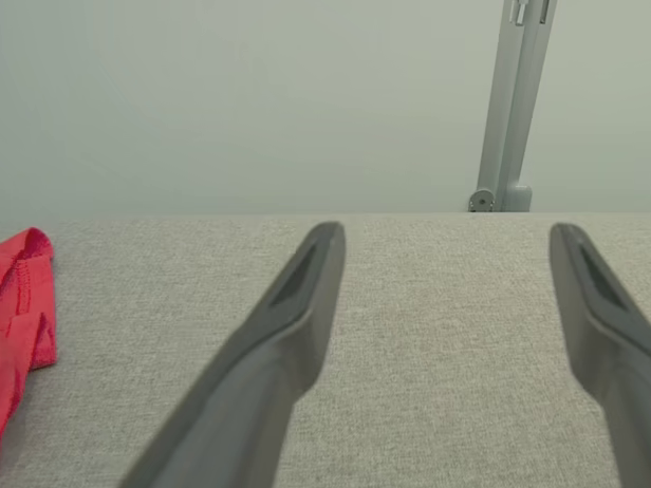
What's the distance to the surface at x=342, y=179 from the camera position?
69.7 cm
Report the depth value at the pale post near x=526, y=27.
58.9 cm
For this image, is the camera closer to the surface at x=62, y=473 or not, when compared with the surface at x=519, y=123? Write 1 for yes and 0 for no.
1
